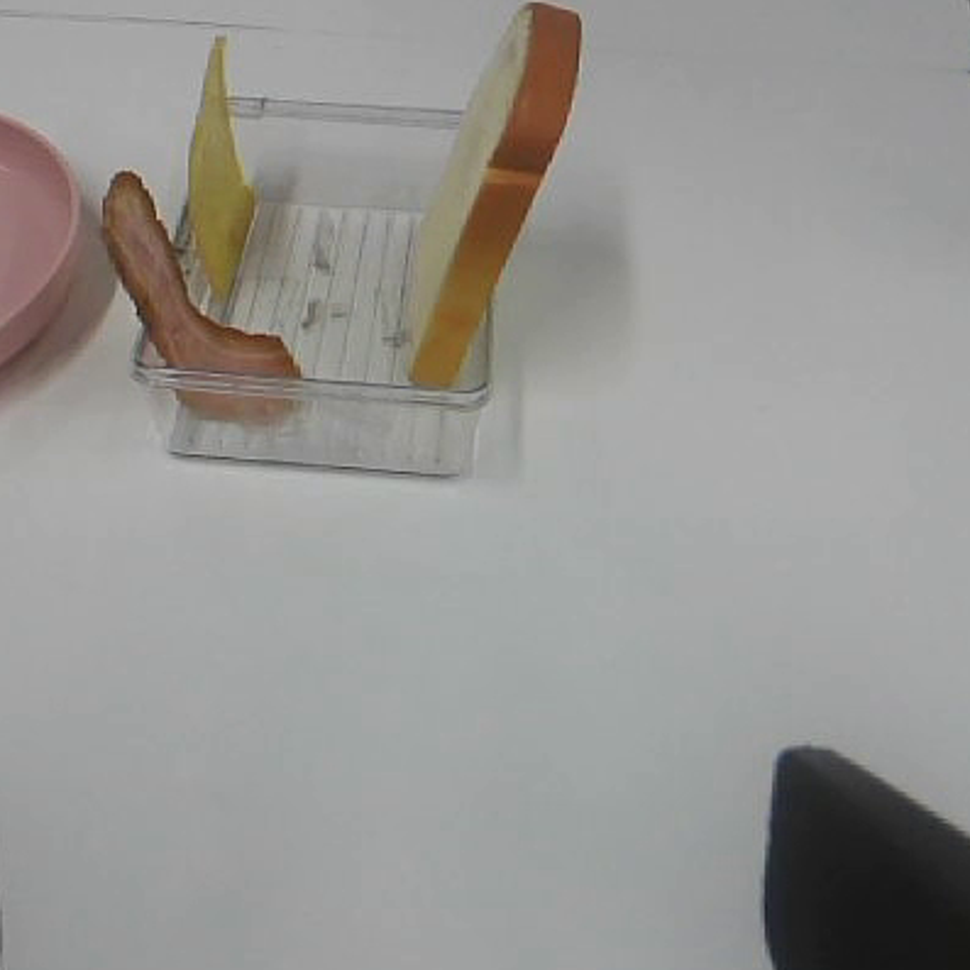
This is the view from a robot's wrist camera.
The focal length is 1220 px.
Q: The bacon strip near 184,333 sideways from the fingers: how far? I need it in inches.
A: Probably 2.3 inches to the left.
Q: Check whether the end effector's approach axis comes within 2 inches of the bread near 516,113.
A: No.
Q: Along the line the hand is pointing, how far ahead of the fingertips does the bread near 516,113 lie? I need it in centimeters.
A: Roughly 34.0 centimeters ahead of the tips.
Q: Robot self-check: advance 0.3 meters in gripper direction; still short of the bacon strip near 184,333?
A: Yes.
